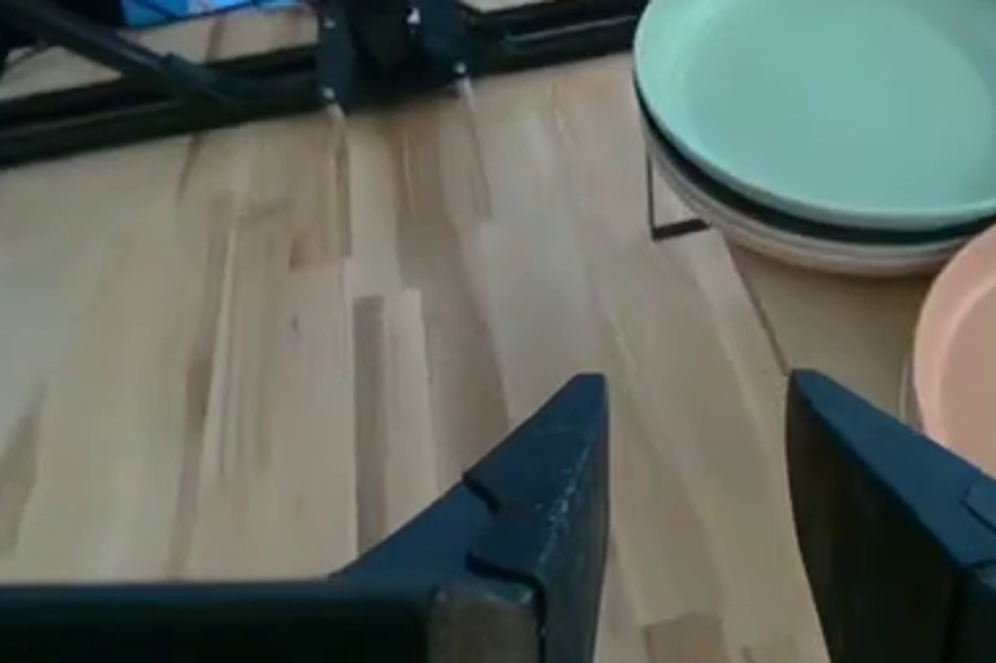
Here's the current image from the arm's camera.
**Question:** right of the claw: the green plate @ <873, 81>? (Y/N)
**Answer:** Y

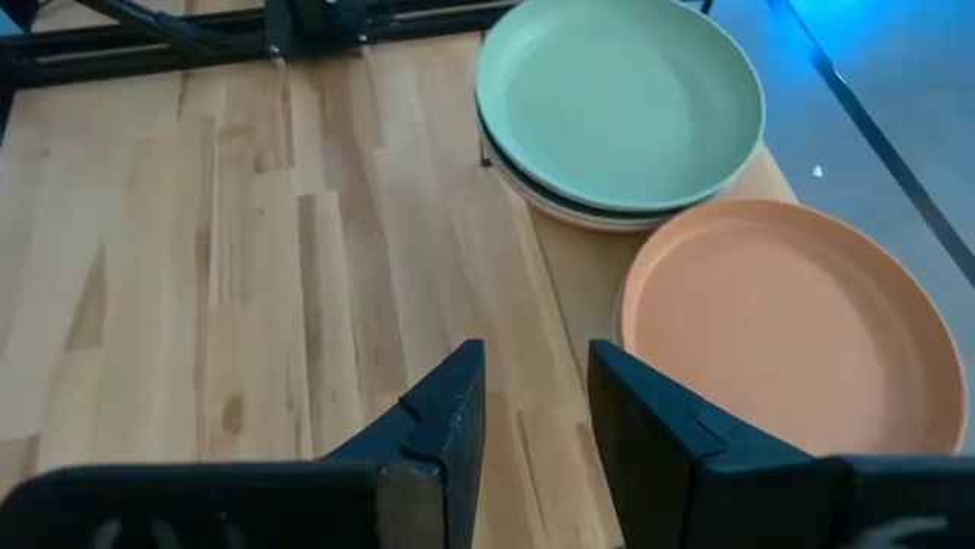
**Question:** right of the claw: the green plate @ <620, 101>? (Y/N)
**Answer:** Y

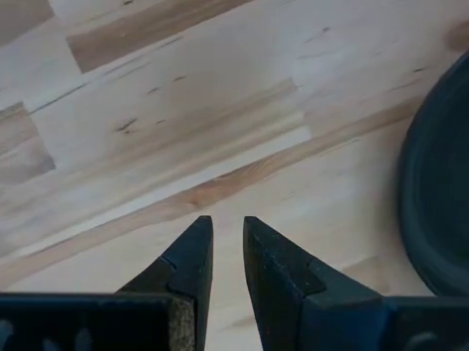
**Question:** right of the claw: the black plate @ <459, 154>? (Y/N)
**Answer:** Y

